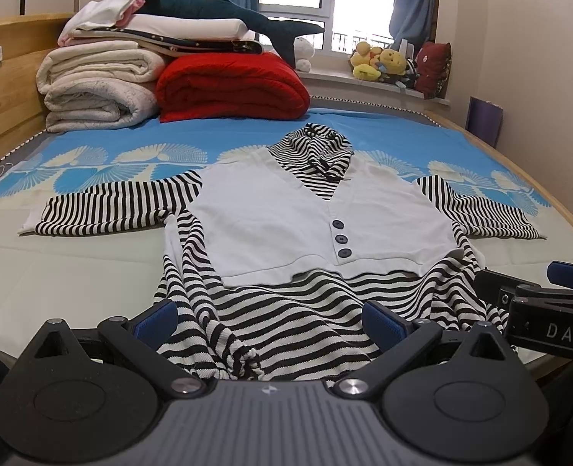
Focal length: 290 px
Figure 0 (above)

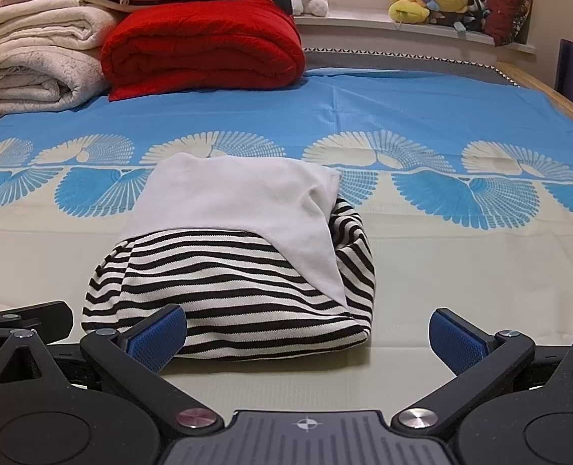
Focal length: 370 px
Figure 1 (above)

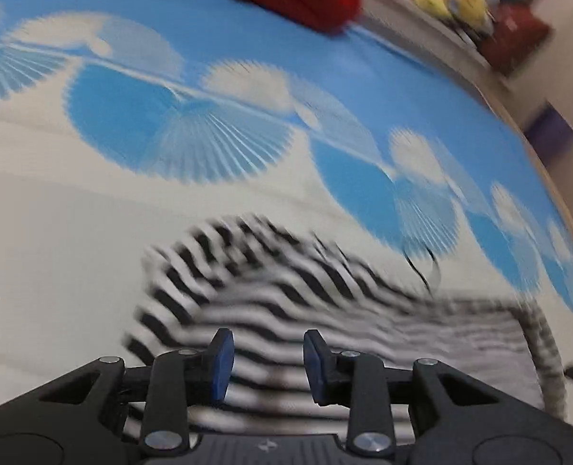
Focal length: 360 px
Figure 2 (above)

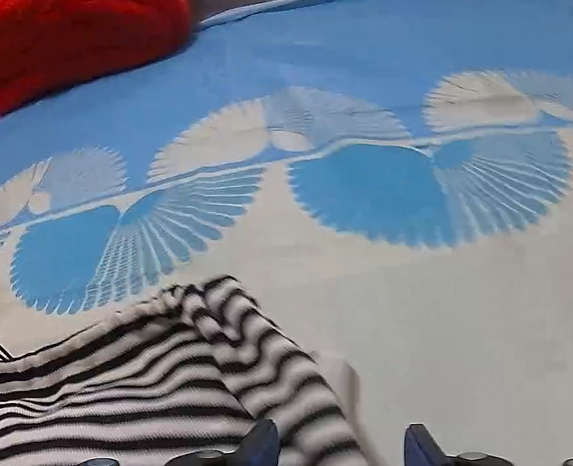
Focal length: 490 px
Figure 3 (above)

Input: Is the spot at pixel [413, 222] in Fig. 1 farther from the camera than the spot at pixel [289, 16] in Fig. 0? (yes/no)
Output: No.
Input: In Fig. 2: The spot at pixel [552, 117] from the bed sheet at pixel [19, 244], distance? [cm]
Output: 167.8 cm.
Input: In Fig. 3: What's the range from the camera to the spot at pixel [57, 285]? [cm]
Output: 40.5 cm.
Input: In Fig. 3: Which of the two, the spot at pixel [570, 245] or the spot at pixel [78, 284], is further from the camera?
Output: The spot at pixel [78, 284].
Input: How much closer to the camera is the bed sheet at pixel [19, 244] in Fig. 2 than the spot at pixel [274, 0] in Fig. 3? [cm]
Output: 72.7 cm.
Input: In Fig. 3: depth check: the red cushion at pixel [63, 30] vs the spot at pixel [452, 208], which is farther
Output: The red cushion at pixel [63, 30].
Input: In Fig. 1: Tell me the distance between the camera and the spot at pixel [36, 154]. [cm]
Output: 70.5 cm.
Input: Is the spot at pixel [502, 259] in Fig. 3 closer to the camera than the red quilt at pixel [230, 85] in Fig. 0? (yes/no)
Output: Yes.
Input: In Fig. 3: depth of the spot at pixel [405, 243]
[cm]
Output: 35.0 cm.
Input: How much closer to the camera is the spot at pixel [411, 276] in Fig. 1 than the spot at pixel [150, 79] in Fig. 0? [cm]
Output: 46.8 cm.
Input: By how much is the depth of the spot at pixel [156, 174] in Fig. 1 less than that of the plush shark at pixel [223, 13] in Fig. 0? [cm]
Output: 45.6 cm.
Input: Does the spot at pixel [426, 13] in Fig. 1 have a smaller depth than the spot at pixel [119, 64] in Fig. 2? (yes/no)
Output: No.
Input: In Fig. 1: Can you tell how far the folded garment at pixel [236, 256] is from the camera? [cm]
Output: 34.0 cm.
